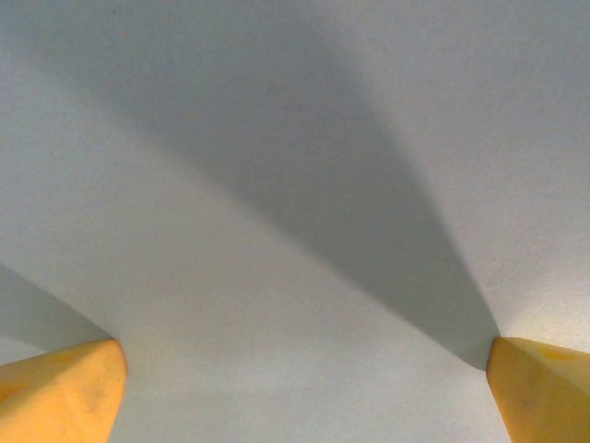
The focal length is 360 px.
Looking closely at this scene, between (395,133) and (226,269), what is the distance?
1.80 inches

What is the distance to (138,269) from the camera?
3.19 inches

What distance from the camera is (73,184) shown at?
0.07 m

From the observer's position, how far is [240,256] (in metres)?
0.08

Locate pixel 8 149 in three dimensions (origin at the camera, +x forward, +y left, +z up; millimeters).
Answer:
(71, 57, 14)

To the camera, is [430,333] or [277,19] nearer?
[277,19]

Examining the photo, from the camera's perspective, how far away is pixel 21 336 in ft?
0.29

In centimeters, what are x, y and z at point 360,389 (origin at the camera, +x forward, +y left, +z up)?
(9.5, -1.6, -4.4)

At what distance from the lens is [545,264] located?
0.261 ft

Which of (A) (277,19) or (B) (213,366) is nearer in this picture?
(A) (277,19)

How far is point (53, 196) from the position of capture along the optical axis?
7.4 cm

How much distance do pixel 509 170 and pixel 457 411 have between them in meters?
0.07

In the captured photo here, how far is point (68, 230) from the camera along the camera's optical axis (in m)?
0.08

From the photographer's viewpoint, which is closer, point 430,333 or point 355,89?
point 355,89

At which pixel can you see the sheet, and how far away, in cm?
(295,185), 7.3 cm

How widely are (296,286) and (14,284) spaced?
0.215 ft

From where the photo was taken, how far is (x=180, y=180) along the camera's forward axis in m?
0.07
